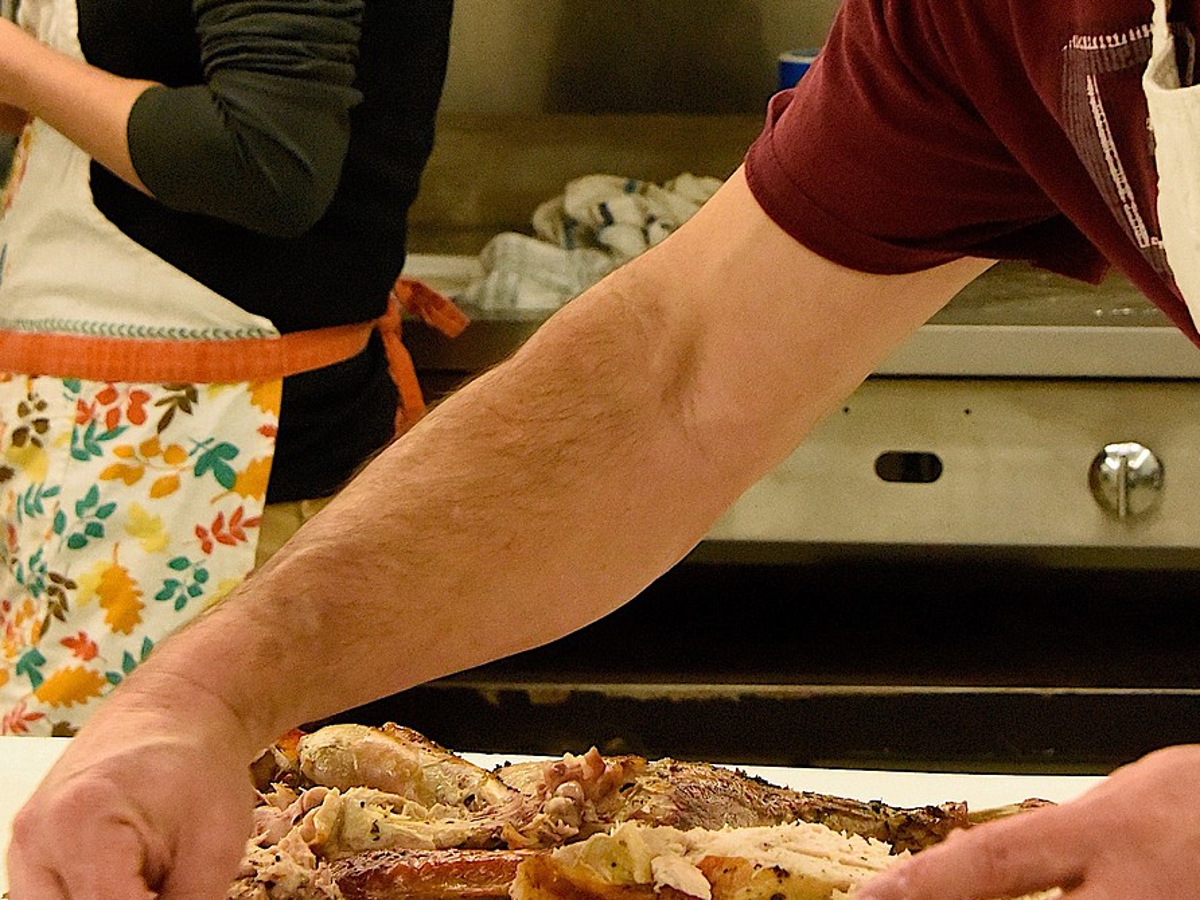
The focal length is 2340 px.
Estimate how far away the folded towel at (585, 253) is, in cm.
313.3
